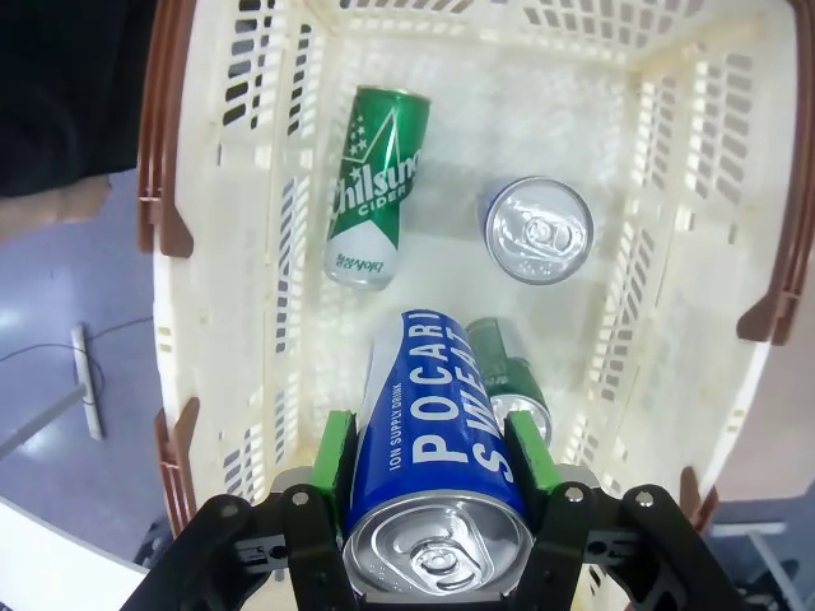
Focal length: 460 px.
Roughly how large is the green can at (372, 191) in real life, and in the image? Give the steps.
Real size ≈ 13.0 cm
Opposite edges: (353, 285), (394, 91)
Size in the image = √((394 − 353)² + (285 − 91)²) = 198 px
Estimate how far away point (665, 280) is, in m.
0.238
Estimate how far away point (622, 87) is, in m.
0.291
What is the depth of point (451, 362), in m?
0.166
